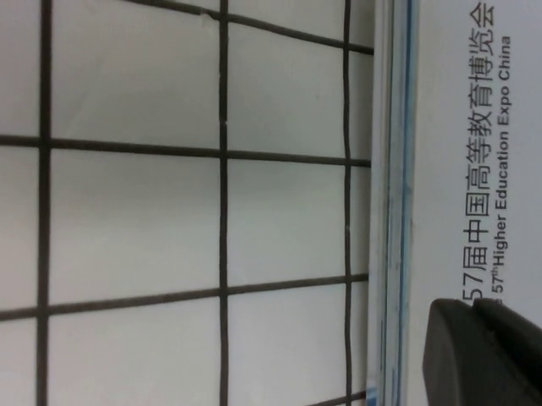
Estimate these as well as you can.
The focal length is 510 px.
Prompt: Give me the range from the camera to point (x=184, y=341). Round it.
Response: I'd say 17 centimetres.

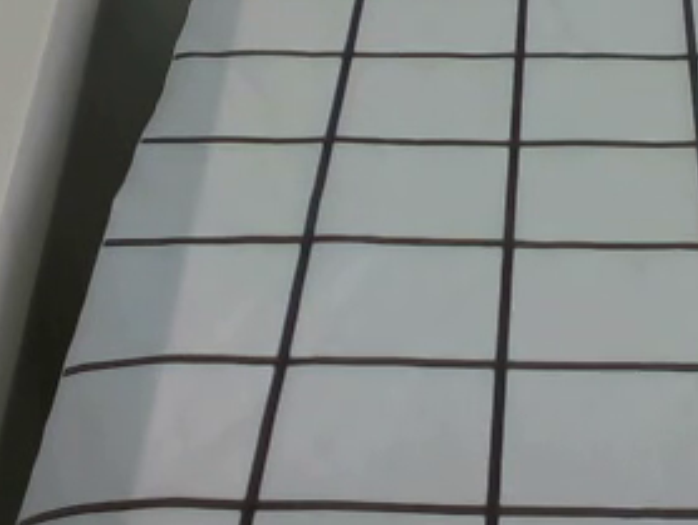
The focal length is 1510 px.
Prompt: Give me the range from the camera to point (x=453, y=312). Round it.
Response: I'd say 38 centimetres.

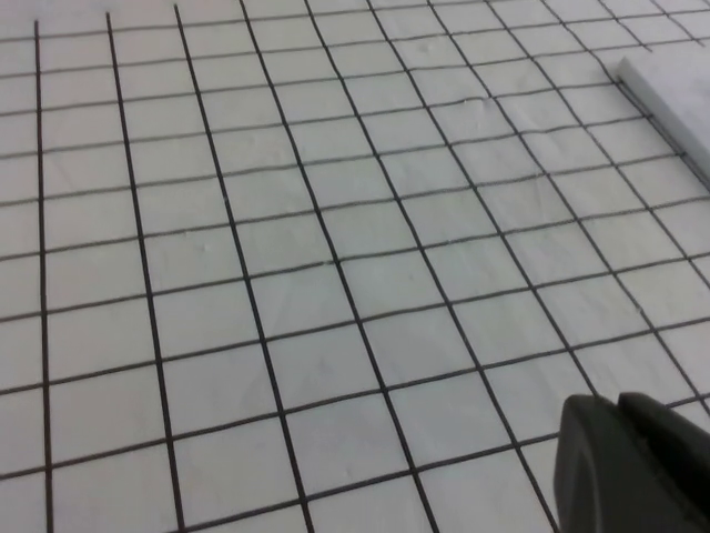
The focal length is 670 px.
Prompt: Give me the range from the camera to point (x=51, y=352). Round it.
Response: I'd say 32 centimetres.

